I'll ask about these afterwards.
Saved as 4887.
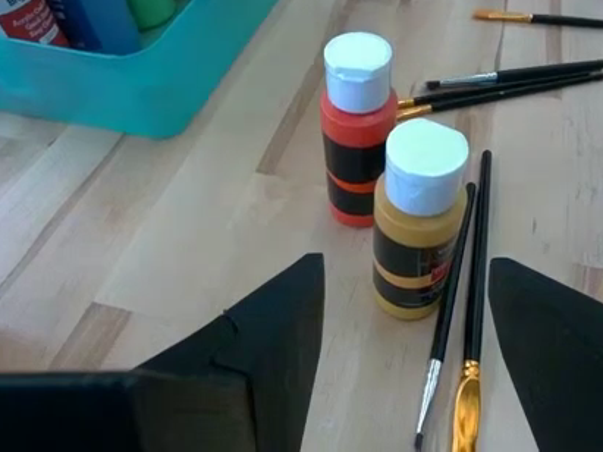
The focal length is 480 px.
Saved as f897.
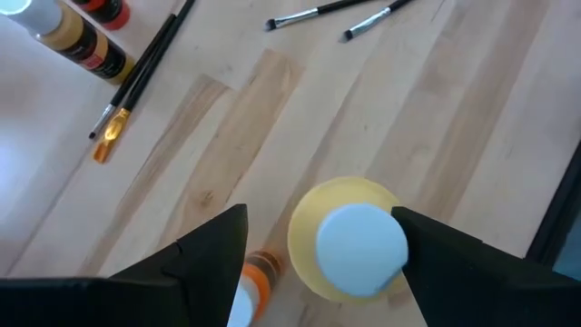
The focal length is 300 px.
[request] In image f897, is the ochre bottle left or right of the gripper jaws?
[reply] left
